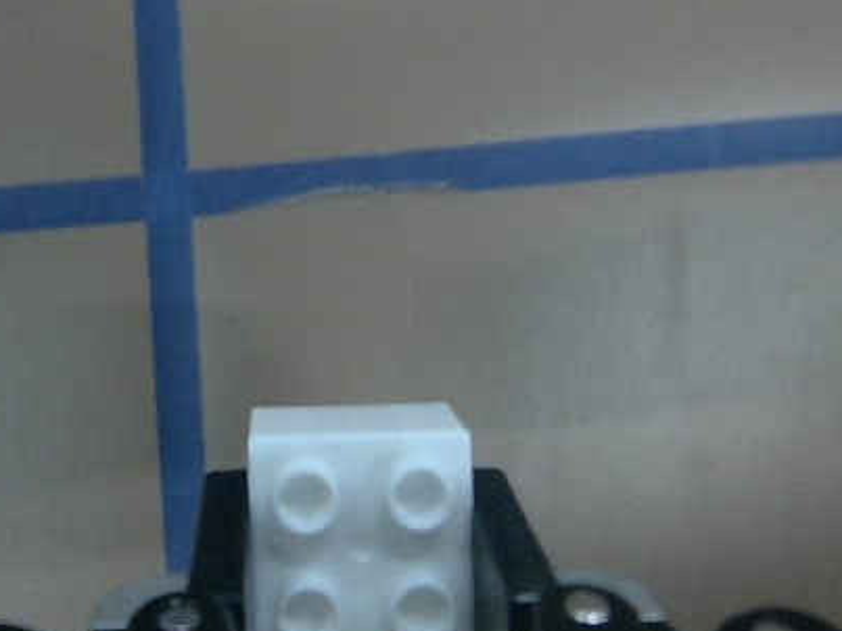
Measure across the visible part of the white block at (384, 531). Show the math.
Actual size ≈ 3.0 cm
Endpoints: (251, 531), (469, 531)
Size in the image = 469 − 251 = 218 px
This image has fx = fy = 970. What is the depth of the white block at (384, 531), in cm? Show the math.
Distance from the camera = focal length × actual size / size in the image = 970 × 3.0 / 218 = 13.3 cm
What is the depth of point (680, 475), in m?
0.208
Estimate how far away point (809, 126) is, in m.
0.211
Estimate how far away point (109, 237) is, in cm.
20.7
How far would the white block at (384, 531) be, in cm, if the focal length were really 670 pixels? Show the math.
Distance from the camera = focal length × actual size / size in the image = 670 × 3.0 / 218 = 9.2 cm
